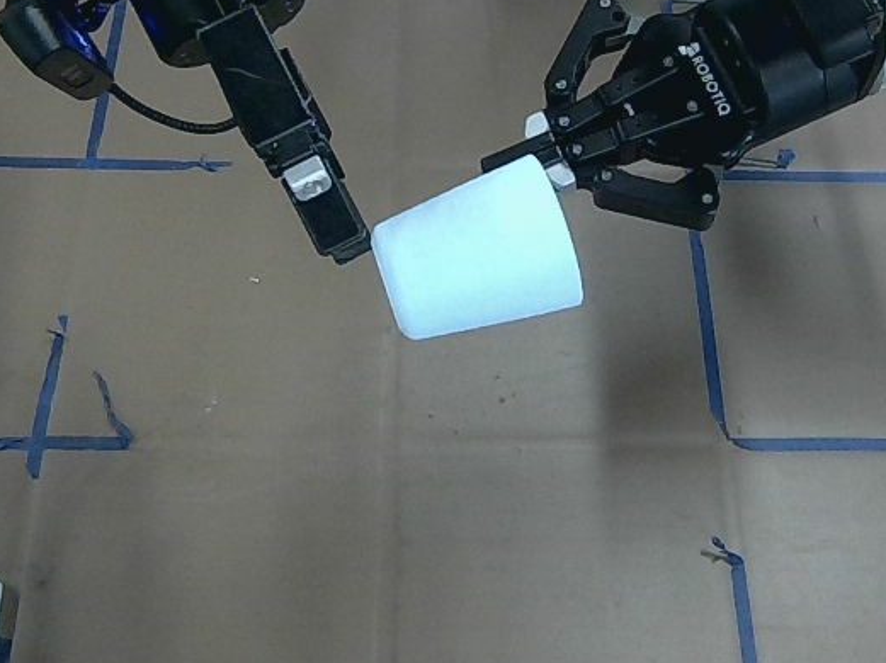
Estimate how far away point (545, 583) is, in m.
0.806
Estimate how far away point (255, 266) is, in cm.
92.1
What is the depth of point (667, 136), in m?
0.562
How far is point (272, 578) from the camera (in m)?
0.800
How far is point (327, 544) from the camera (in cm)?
81.2
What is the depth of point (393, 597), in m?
0.798
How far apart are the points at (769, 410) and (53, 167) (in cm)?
59.4
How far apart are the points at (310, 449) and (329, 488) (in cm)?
3.2
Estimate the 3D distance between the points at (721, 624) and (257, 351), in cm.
38.4
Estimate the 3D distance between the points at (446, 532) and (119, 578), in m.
0.222
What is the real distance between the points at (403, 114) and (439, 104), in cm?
3.2
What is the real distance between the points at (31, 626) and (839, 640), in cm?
53.6
